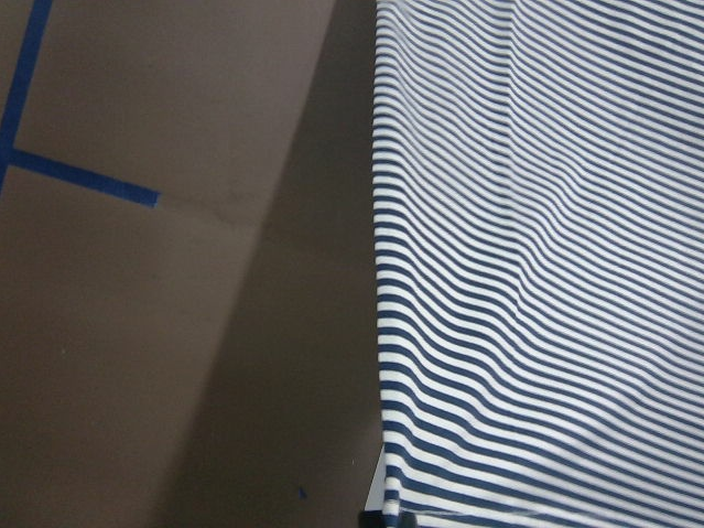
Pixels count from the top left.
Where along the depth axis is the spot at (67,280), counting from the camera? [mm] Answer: Somewhere near 308 mm.
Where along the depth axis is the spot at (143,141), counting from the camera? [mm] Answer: Somewhere near 306 mm.
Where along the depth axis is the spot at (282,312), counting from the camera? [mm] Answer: Somewhere near 316 mm.
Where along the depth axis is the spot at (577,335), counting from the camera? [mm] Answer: Somewhere near 269 mm.
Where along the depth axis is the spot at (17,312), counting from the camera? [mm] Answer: Somewhere near 306 mm.
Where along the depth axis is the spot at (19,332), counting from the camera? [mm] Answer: Somewhere near 307 mm.
